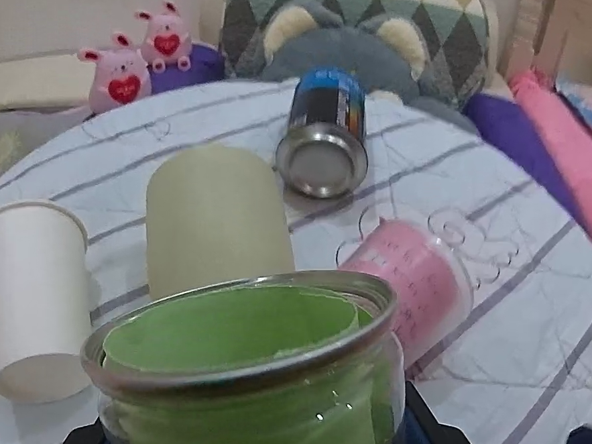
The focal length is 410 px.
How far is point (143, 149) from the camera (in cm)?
34.6
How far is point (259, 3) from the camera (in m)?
0.866
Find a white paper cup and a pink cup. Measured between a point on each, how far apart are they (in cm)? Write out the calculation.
White paper cup: pixel (28, 251), depth ~ 18.3 cm
Pink cup: pixel (423, 269), depth ~ 18.6 cm
Gap across the image ~ 19.3 cm
Depth gap = 18.6 - 18.3 = 0.3 cm
Distance = sqrt(gap across the image**2 + depth gap**2) = sqrt(19.3**2 + 0.3**2) = 19.3 cm
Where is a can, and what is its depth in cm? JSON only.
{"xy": [322, 160], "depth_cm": 27.9}
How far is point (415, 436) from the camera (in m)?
0.089
